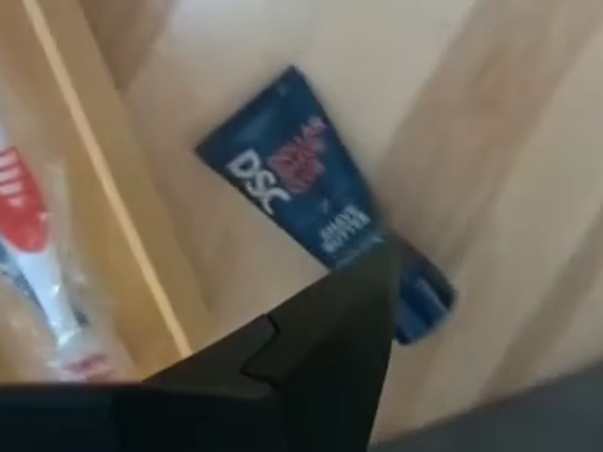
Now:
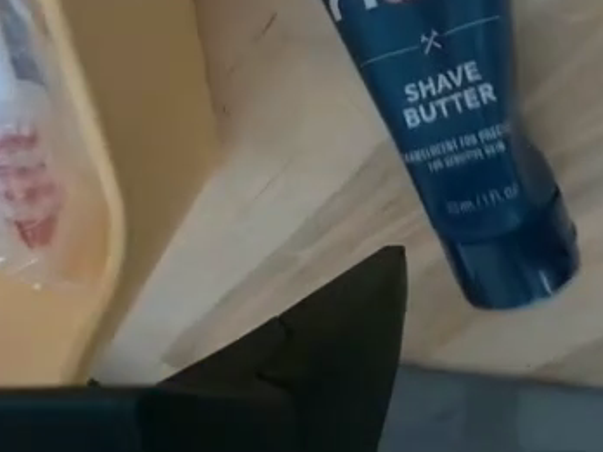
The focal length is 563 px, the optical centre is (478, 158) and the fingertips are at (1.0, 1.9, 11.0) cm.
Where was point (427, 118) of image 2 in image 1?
[338, 244]
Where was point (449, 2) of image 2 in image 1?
[328, 181]
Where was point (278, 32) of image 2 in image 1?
[231, 238]
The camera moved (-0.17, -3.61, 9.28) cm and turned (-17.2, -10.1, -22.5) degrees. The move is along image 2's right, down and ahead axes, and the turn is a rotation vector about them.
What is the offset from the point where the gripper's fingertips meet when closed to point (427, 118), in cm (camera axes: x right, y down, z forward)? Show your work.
Match in image 1: (338, 244)
Lens distortion: small
Without the rotation = (338, 244) rotated by (17.2, 10.1, 22.5) degrees = (448, 37)
Disparity in y = 37 − 118 = -81 px
Pixels from centre = 37 − 158 = -121 px
Depth = (focal length × move down − pixels from centre × move ahead) ÷ disparity = (563 × (-3.61) − (-121) × 9.28) ÷ (-81) = (-2032.43 − (-1122.88)) ÷ (-81) = -909.55 ÷ (-81) = 11.2 cm
Right of the camera = (x − centre x) × depth ÷ focal length = (427 − 478) × 11.2 ÷ 563 = -1.0 cm
Down from the camera = (y − centre y) × depth ÷ focal length = (118 − 158) × 11.2 ÷ 563 = -0.8 cm
Offset = (right, down, depth) − fingertips = (-1.0, -0.8, 11.2) − (1.0, 1.9, 11.0) = (-2.0, -2.7, 0.2) cm
Between the fingers? no
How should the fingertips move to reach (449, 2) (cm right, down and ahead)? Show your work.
Match in image 1: (328, 181)
Lens distortion: small
Without the rotation = (328, 181) rotated by (17.2, 10.1, 22.5) degrees = (460, -27)
Disparity in y = -27 − 2 = -29 px
Pixels from centre = -27 − 158 = -185 px
Depth = (focal length × move down − pixels from centre × move ahead) ÷ disparity = (563 × (-3.61) − (-185) × 9.28) ÷ (-29) = (-2032.43 − (-1716.8)) ÷ (-29) = -315.63 ÷ (-29) = 10.9 cm
Right of the camera = (x − centre x) × depth ÷ focal length = (449 − 478) × 10.9 ÷ 563 = -0.6 cm
Down from the camera = (y − centre y) × depth ÷ focal length = (2 − 158) × 10.9 ÷ 563 = -3.0 cm
Offset = (right, down, depth) − fingertips = (-0.6, -3.0, 10.9) − (1.0, 1.9, 11.0) = (-1.6, -4.9, -0.1) cm
Between the fingers? no
